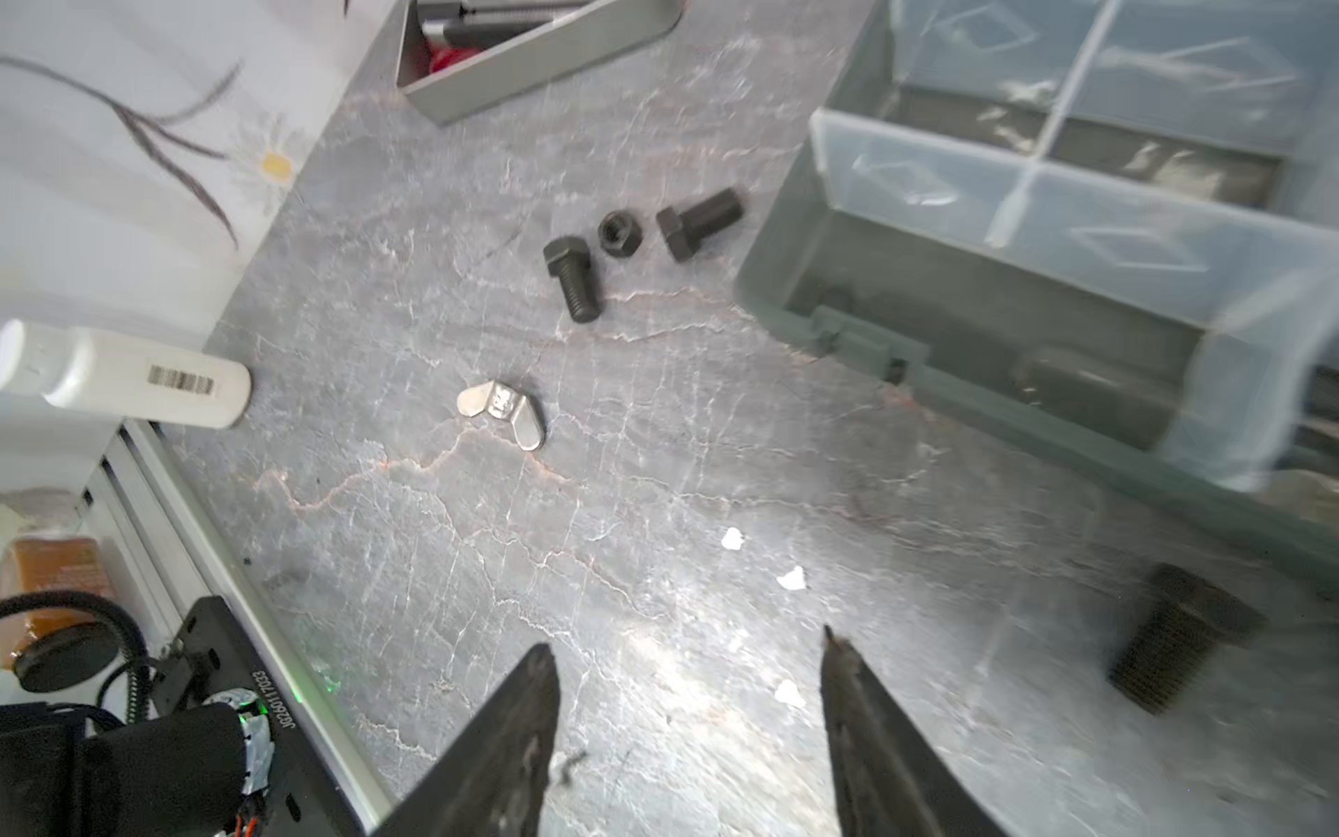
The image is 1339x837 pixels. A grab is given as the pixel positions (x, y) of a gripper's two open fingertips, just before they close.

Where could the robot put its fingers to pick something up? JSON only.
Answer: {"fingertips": [[495, 444], [529, 373]]}

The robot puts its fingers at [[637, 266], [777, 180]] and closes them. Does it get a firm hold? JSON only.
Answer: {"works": true}

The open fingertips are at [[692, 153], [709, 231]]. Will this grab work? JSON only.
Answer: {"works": false, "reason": "finger_hits_object"}

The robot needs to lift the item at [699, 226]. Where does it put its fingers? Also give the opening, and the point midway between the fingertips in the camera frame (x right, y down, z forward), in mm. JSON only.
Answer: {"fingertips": [[660, 249], [754, 206]], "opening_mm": 51, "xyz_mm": [10, -82, 239]}

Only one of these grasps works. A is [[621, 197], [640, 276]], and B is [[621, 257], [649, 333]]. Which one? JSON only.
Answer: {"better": "A", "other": "finger_hits_object"}

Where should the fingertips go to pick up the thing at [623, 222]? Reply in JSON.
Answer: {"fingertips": [[609, 206], [635, 276]]}

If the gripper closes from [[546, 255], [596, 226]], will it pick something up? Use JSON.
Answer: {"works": false, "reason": "slips"}

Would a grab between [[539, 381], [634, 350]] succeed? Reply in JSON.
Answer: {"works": false, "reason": "misses"}

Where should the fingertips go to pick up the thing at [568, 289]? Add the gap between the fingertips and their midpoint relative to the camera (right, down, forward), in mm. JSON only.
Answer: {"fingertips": [[545, 299], [614, 276]], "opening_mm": 44, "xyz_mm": [-59, -59, 260]}

